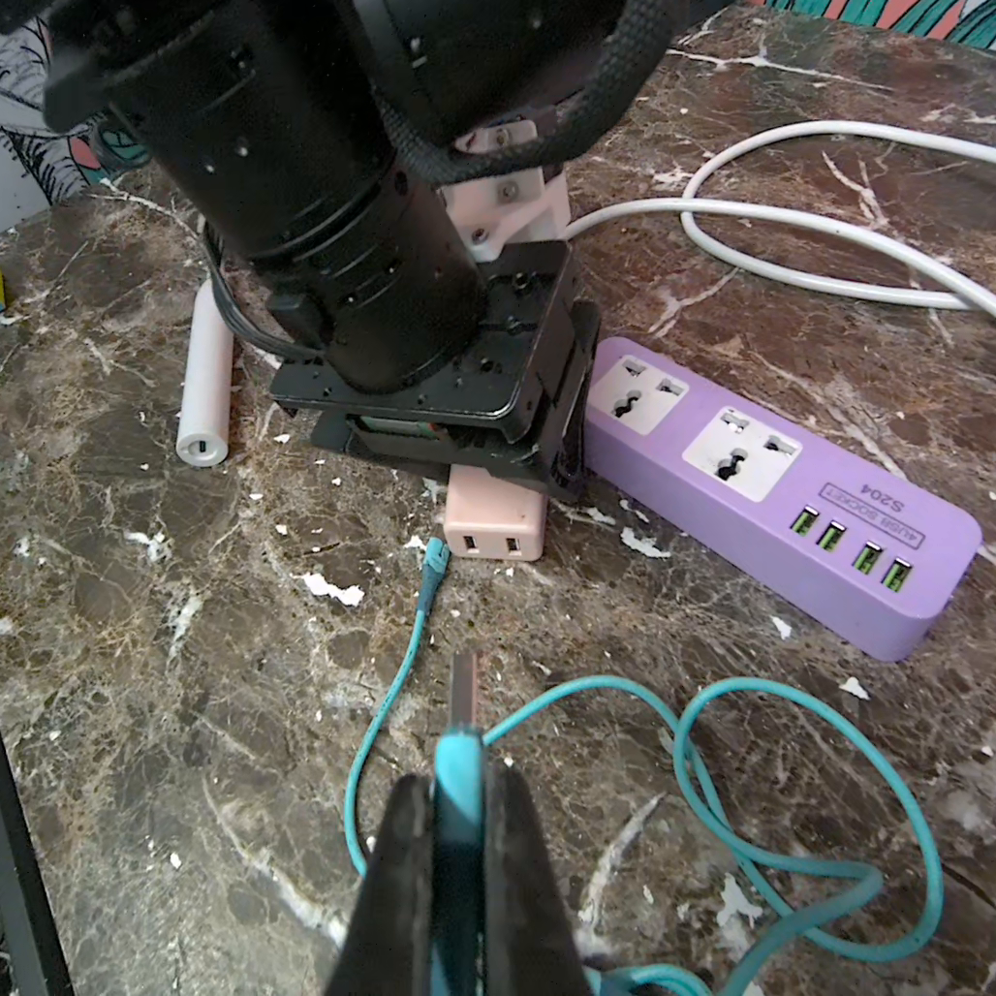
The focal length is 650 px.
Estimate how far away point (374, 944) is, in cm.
6.4
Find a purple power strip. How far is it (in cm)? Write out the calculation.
Location: (867, 549)
Endpoints: (729, 560), (799, 427)
Size in pixels = √((799 - 729)² + (560 - 427)²) = 150 px
True size ≈ 5.6 cm
Distance = focal length · true size / size in pixels = 650 · 5.6 / 150 = 24.3 cm
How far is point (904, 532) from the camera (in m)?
0.227
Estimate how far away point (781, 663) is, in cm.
23.7
